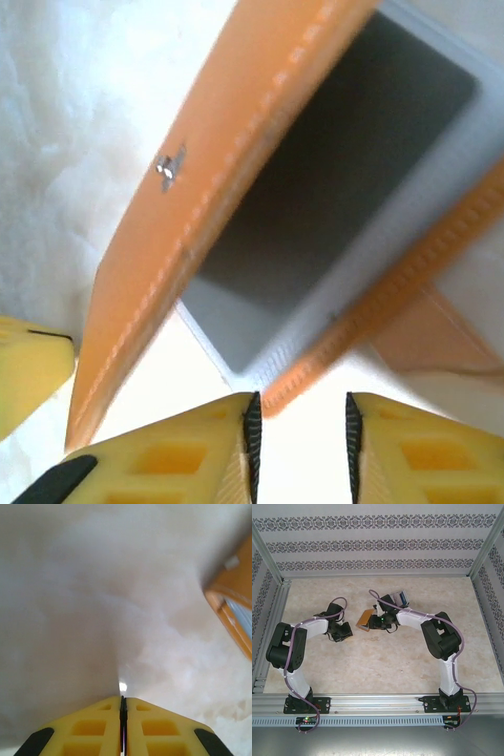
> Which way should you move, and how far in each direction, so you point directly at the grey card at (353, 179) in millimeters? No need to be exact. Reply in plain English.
The offset is 12 mm right and 45 mm up.
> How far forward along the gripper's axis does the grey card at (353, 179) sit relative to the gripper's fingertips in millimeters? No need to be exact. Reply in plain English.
Something like 33 mm.
